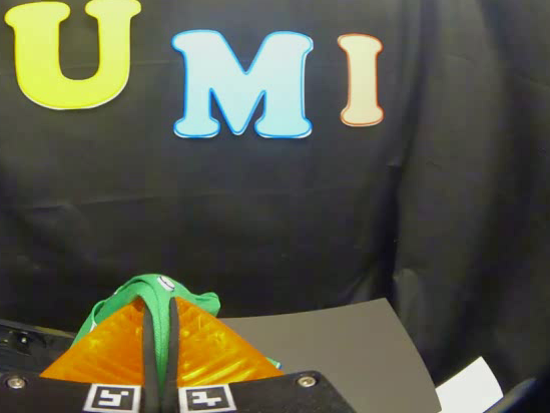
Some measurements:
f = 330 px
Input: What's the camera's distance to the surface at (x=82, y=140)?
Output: 0.659 meters, roughly.
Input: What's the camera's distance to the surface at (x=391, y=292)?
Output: 1.133 meters, roughly.
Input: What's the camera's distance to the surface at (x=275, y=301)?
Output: 1.134 meters, roughly.
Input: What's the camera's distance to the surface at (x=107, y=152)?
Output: 0.698 meters, roughly.
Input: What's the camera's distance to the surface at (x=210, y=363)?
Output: 0.093 meters, roughly.
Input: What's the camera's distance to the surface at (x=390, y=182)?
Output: 1.074 meters, roughly.
